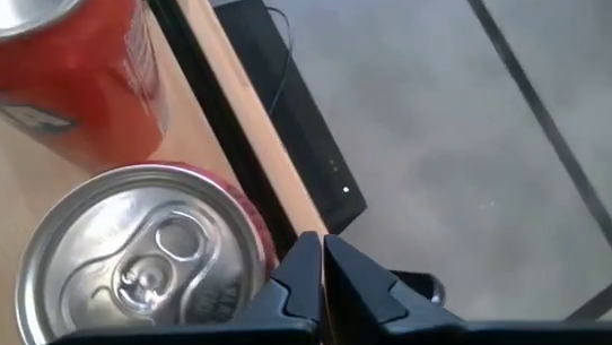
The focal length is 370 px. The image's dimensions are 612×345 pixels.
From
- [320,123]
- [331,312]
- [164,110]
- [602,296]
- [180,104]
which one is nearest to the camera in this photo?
[331,312]

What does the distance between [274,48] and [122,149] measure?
559 millimetres

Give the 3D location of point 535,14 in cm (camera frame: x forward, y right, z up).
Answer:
(164.0, 100.0, 68.9)

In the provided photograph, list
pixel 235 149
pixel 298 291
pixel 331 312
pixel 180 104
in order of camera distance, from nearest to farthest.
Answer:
pixel 298 291, pixel 331 312, pixel 180 104, pixel 235 149

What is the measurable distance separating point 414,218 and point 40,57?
1254 millimetres

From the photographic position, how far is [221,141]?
9.53 inches

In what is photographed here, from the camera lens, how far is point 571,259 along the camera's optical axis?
1.393 m

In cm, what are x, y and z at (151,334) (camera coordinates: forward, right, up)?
(3.3, -1.5, -1.5)

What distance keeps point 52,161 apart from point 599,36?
2.190 meters

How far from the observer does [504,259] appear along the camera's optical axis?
131.2 cm

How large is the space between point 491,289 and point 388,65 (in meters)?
0.876

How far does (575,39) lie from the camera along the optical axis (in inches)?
65.70

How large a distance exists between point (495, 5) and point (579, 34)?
439 mm

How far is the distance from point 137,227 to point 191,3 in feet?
0.745

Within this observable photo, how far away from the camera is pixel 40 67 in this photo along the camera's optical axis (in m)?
0.097

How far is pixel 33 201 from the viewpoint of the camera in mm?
191

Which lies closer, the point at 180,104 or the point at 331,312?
the point at 331,312

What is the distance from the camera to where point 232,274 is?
8.9 cm

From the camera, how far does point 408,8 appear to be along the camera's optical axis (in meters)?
1.467

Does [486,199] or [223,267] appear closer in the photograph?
[223,267]

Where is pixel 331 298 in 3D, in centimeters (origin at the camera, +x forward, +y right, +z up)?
(8.8, 0.6, -3.0)

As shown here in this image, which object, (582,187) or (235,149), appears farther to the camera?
(582,187)

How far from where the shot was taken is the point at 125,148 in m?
0.172
